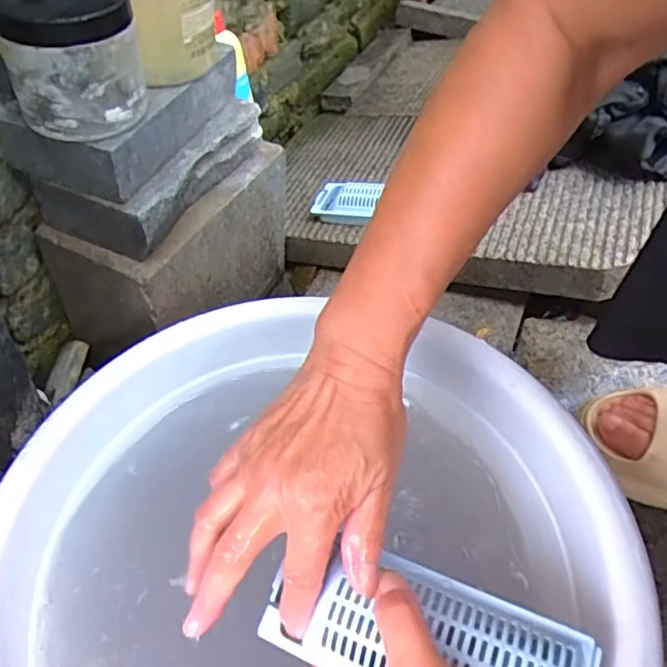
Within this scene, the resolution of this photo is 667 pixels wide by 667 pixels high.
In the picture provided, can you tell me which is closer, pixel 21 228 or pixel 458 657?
pixel 458 657

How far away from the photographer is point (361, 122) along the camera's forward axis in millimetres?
859

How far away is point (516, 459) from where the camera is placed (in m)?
0.39

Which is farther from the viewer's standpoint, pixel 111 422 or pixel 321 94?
pixel 321 94

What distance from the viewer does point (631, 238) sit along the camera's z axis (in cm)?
58.6

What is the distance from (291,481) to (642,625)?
0.18 meters

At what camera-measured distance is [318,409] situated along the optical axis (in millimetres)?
293

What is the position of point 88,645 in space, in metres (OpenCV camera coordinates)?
(-0.152, 0.193, 0.344)

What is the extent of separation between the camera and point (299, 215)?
714 millimetres

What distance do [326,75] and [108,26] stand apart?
0.64 metres

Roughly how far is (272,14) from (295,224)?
291mm

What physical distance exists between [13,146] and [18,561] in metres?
0.30

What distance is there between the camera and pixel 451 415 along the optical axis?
422mm

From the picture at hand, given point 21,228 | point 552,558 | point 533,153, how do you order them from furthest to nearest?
point 21,228
point 552,558
point 533,153

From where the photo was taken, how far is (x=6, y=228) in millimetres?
468

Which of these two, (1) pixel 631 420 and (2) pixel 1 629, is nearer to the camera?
(2) pixel 1 629

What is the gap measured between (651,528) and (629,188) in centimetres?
35.5

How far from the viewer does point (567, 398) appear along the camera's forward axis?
573 millimetres

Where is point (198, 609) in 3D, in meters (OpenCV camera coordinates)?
(-0.068, 0.139, 0.283)

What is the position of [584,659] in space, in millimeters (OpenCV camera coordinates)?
(113, 147, 266)

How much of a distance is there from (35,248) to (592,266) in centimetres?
53.1

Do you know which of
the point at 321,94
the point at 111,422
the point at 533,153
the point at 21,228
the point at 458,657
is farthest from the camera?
the point at 321,94

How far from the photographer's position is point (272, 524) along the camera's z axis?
28.5 cm
